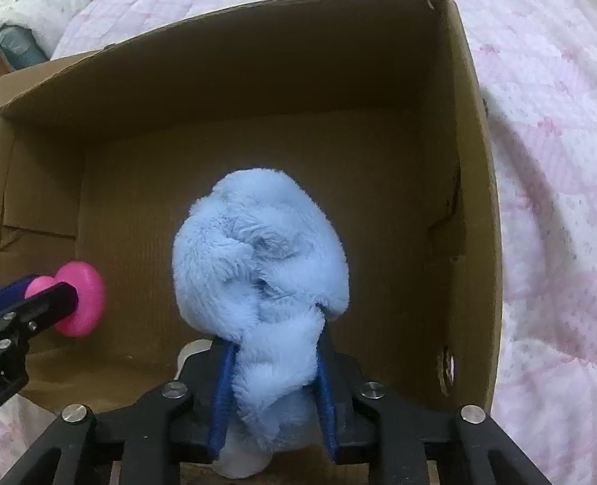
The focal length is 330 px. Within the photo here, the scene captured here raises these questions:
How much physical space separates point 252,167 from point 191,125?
0.057 m

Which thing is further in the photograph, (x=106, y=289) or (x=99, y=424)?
(x=106, y=289)

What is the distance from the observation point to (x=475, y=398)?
9.1 cm

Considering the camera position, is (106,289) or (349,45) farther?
(106,289)

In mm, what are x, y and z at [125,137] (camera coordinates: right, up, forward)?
(-133, 82, 223)

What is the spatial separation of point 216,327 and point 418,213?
0.134 metres

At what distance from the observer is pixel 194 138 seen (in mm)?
217

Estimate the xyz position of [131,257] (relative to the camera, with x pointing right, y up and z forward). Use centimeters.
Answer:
(-12.1, -1.1, 21.8)

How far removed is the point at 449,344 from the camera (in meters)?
0.130

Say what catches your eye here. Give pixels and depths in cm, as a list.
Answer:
- fluffy light-blue plush toy (263, 260): 10.4 cm

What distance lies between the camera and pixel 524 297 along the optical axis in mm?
181

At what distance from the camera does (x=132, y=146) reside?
22.8 centimetres

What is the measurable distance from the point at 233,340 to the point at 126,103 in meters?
0.163

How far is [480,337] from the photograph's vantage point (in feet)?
0.307

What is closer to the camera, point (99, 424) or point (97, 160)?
point (99, 424)

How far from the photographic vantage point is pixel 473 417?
0.209 ft

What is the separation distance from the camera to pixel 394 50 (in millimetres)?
131

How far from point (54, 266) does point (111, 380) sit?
0.110 m
